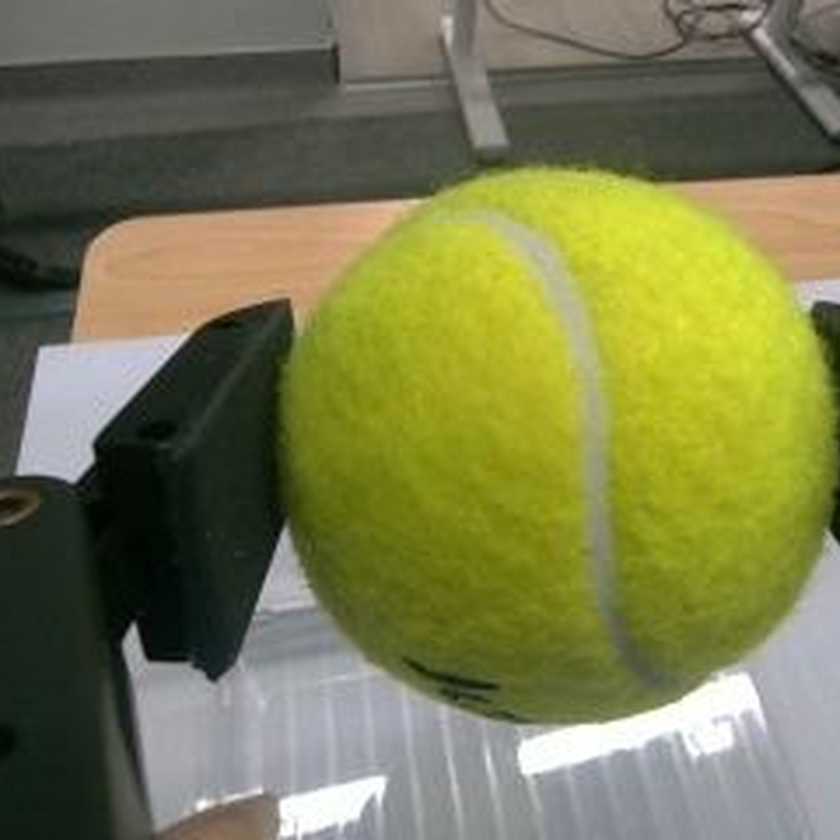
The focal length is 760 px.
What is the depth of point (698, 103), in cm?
176.9
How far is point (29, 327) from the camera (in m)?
1.190
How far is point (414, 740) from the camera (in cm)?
20.3
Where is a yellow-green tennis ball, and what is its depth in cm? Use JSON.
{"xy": [558, 460], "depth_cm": 7.6}
